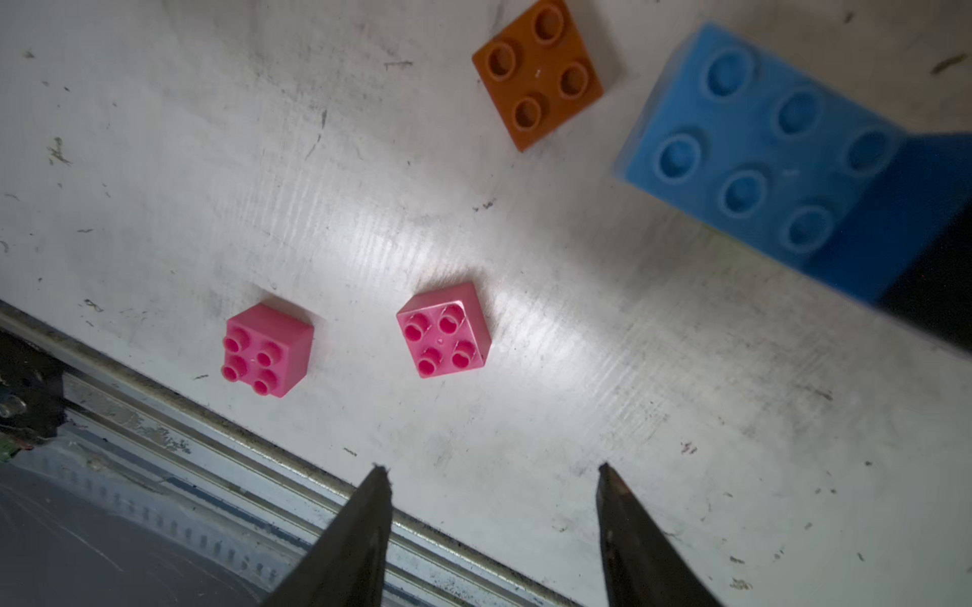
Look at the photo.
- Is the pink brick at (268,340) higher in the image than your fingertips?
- Yes.
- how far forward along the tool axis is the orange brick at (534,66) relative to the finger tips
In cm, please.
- About 6.9 cm along the axis.
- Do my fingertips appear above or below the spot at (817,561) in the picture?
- In the picture, the fingertips are above the spot at (817,561).
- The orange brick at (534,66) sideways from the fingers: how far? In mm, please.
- Probably 12 mm right.
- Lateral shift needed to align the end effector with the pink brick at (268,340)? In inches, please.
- 4.3 in left to line up with the pink brick at (268,340).
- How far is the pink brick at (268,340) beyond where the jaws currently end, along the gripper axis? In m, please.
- Around 0.072 m forward.
